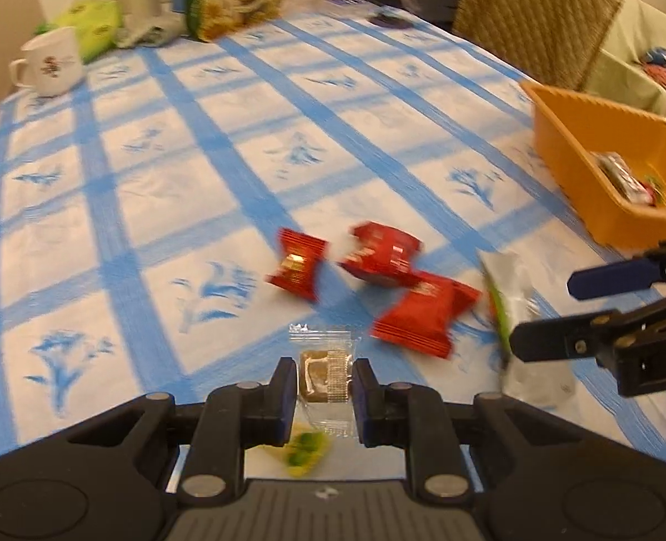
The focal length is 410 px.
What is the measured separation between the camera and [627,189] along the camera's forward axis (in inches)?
13.74

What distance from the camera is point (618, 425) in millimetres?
214

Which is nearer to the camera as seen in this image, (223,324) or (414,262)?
(223,324)

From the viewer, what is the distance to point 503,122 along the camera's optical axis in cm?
44.6

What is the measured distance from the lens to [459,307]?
256 millimetres

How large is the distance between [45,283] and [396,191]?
29.2 cm

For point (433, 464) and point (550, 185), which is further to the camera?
point (550, 185)

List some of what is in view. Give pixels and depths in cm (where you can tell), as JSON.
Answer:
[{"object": "small clear sachet", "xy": [323, 379]}, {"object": "orange basket", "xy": [609, 148], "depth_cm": 42.5}]

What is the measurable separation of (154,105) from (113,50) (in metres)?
0.267

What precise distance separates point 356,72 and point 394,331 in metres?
0.390

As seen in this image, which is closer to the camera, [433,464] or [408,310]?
[433,464]

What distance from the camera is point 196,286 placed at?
26.7cm

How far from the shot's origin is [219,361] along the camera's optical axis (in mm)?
234

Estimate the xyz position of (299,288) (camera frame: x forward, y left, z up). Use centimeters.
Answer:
(25.8, 2.1, -1.1)

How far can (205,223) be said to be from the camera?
0.305 meters

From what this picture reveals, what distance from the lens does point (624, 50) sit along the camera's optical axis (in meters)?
1.832

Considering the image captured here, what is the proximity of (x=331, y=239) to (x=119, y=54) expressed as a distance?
0.533m

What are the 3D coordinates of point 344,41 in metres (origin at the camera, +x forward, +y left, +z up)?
(0.576, -0.018, 0.354)
